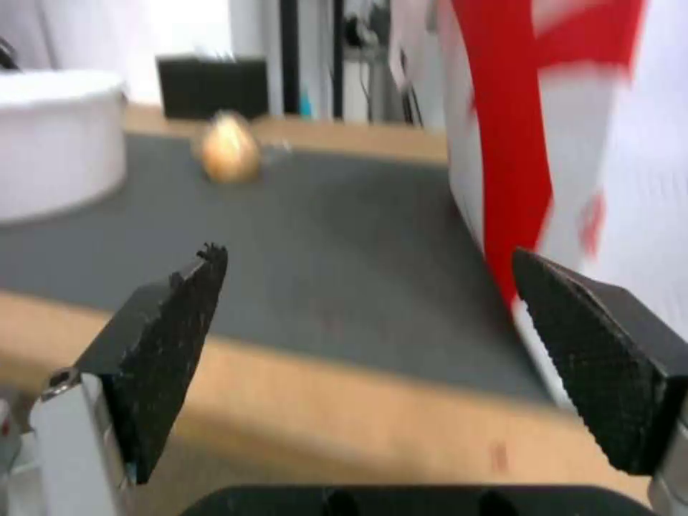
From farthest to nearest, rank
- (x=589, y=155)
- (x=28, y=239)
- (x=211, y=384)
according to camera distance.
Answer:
(x=28, y=239)
(x=211, y=384)
(x=589, y=155)

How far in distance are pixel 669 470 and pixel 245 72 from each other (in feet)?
2.537

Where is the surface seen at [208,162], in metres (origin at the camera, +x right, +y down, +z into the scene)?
(-0.178, -0.091, 0.458)

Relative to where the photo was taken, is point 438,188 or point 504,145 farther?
point 438,188

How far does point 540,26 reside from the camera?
0.185m

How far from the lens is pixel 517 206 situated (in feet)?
0.715

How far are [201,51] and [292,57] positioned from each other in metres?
0.245

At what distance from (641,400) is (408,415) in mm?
142

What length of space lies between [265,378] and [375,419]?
0.237 feet

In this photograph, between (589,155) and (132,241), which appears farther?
(132,241)

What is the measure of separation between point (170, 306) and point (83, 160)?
0.383 m

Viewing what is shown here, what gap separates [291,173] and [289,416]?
0.344m

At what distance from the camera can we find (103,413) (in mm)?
69

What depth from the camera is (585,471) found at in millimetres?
179

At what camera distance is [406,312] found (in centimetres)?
27.2

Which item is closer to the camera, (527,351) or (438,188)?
(527,351)

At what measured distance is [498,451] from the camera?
18.9cm

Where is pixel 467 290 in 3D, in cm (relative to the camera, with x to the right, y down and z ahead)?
(10.3, 2.2, 29.4)

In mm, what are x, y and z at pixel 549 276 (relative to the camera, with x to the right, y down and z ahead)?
(61, 5, 105)

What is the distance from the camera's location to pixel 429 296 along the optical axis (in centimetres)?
28.8

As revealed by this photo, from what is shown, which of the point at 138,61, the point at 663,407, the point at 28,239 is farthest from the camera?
the point at 138,61

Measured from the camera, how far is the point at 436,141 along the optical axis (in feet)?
2.209

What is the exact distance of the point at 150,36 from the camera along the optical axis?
861mm
